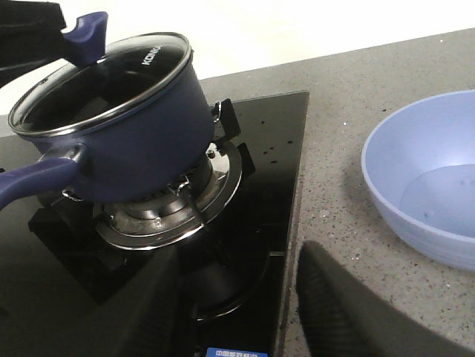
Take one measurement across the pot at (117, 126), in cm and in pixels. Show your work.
Actual span ~ 13.2 cm
Edges: (76, 67), (119, 201)
Apparent span = sqrt((119 - 76)**2 + (201 - 67)**2) = 141 px
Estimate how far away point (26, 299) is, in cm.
36.4
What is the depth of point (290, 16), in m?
0.54
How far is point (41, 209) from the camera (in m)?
0.48
